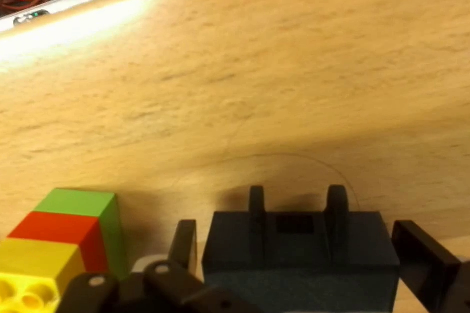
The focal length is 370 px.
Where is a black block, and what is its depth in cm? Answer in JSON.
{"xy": [302, 261], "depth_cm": 13.3}
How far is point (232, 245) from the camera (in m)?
0.14
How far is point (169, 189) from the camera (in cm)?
17.5
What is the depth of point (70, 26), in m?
0.14
